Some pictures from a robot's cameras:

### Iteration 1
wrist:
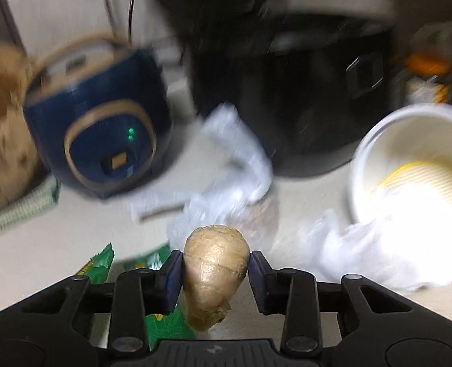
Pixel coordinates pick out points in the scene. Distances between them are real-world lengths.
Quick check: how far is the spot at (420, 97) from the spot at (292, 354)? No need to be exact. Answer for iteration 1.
Around 16 in.
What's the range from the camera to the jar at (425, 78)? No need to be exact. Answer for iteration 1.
About 12 in from the camera.

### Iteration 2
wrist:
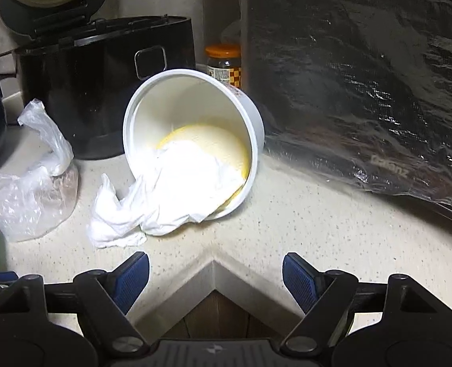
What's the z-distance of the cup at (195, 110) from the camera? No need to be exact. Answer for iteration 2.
It's about 12 in away.
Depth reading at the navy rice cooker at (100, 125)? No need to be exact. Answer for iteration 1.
Maybe 13 in.
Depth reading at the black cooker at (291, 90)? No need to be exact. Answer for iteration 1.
I'd say 11 in.
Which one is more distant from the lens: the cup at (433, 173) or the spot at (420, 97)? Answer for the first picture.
The spot at (420, 97), it's more distant.
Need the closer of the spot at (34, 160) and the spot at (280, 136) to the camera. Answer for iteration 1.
The spot at (280, 136) is nearer.
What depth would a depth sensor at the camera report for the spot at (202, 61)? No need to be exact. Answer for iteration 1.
14 in, roughly.
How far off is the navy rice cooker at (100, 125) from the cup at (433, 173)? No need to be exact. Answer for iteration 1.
Best guess: 14 in.
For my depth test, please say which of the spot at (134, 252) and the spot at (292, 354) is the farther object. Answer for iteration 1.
It would be the spot at (134, 252).
